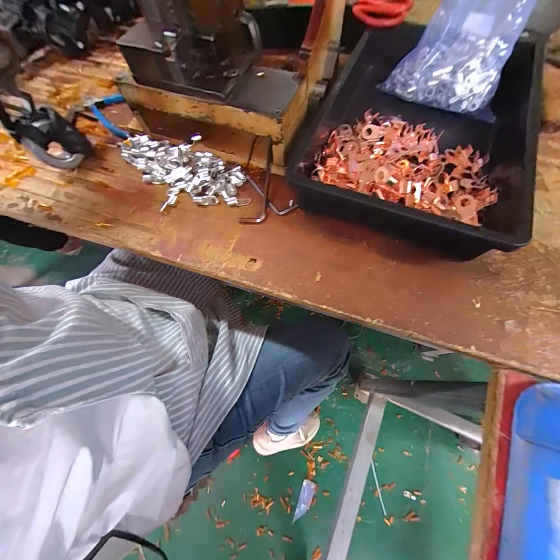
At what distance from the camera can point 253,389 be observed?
0.39 metres

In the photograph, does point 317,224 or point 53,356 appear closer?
point 53,356

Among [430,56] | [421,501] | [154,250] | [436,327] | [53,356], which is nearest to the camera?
[53,356]

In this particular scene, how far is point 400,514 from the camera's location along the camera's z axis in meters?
0.73

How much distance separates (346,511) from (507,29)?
35.06 inches

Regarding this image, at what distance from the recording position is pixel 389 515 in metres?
0.73

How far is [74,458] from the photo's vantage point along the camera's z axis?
0.15 meters

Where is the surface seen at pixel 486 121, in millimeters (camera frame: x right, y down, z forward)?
(317, -243, 364)

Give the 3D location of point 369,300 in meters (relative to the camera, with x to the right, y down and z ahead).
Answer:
(0.102, 0.023, 0.269)

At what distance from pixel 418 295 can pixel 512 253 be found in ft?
0.41

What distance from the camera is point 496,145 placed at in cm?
35.4

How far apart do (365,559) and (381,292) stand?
930mm

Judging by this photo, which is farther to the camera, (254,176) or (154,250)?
(254,176)

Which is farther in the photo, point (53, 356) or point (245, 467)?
point (245, 467)

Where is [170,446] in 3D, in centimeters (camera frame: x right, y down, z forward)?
(-11.4, 17.4, 24.8)

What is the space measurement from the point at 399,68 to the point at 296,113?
21.3 cm

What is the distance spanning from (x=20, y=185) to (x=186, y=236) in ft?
0.97

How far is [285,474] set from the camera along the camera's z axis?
778 millimetres

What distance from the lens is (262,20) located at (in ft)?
1.36

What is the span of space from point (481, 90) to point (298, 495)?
106.9cm

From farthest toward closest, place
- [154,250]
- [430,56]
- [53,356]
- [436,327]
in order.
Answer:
[430,56] → [154,250] → [436,327] → [53,356]

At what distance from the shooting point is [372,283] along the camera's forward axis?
27.7 centimetres

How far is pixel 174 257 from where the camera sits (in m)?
0.30
